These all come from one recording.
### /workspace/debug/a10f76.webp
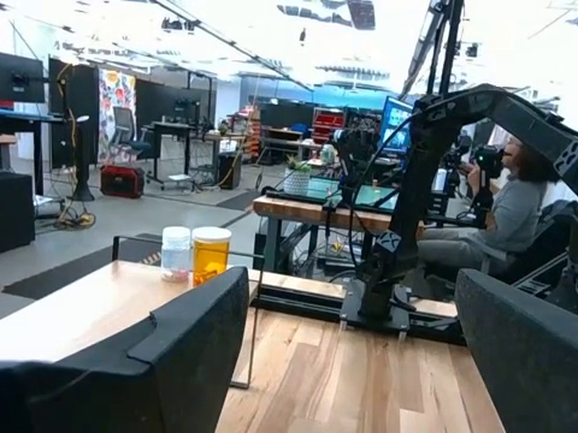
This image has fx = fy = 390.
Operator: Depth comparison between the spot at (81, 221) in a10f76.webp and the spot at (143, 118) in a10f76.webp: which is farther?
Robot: the spot at (143, 118) in a10f76.webp
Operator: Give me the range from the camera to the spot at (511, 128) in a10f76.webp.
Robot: about 54 centimeters
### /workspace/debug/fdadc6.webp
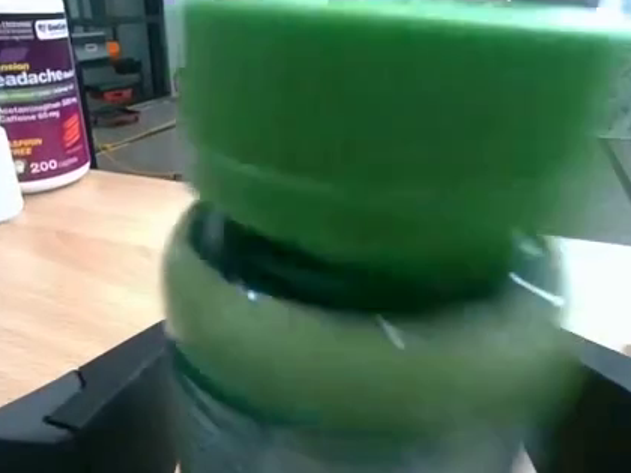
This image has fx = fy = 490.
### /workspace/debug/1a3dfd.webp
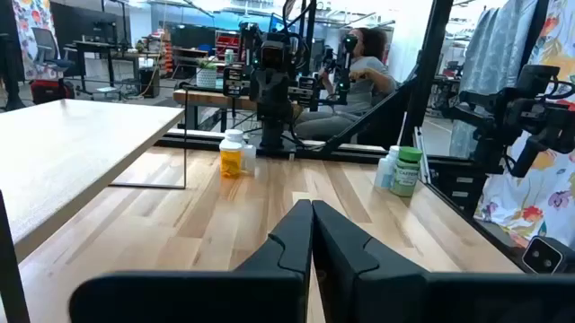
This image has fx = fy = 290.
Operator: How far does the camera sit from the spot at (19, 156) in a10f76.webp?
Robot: about 425 centimeters
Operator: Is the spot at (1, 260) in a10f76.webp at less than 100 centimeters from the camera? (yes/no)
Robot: no
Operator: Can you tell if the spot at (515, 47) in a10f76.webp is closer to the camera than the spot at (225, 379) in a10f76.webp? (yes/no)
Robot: no
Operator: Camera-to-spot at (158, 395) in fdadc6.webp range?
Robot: about 8 centimeters
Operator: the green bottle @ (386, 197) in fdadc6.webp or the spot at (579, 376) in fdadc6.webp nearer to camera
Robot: the green bottle @ (386, 197) in fdadc6.webp
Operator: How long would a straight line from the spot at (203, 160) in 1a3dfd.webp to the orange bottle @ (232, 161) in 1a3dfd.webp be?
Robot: about 13 centimeters
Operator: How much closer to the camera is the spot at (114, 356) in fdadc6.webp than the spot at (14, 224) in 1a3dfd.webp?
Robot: 10 centimeters
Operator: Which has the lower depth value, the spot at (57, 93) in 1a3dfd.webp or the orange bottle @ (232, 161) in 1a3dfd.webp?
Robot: the orange bottle @ (232, 161) in 1a3dfd.webp
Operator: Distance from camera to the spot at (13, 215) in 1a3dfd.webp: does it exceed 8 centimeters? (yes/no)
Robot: yes
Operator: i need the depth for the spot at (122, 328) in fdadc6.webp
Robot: about 16 centimeters
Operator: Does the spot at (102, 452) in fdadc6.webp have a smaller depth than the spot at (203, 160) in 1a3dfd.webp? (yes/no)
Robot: yes
